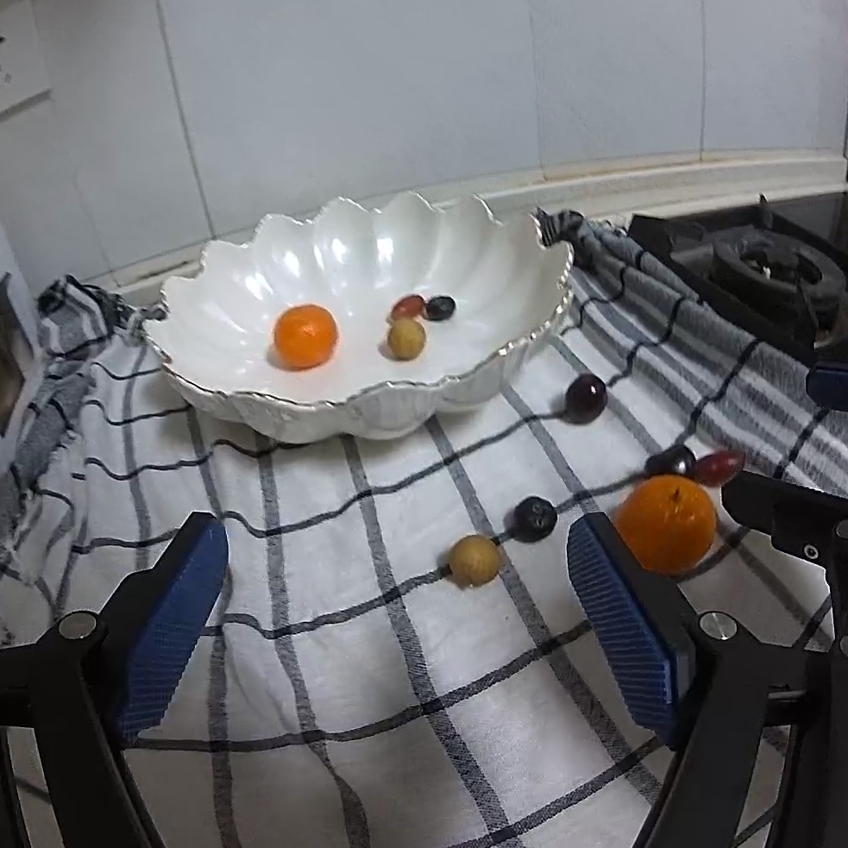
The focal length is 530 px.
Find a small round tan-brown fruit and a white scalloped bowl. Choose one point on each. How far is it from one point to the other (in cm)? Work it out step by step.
Small round tan-brown fruit: at (477, 556), depth ≈ 21.7 cm
White scalloped bowl: at (352, 260), depth ≈ 45.0 cm
Gap in the image plane ≈ 19.2 cm
Depth gap = 45.0 - 21.7 = 23.3 cm
Total distance = sqrt(gap in the image plane^2 + depth gap^2) = sqrt(19.2^2 + 23.3^2) = 30.2 cm
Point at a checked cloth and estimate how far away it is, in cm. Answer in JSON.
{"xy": [371, 732], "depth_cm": 17.3}
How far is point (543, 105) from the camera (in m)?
0.474
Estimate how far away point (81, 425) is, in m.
0.327
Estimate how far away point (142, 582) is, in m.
0.085
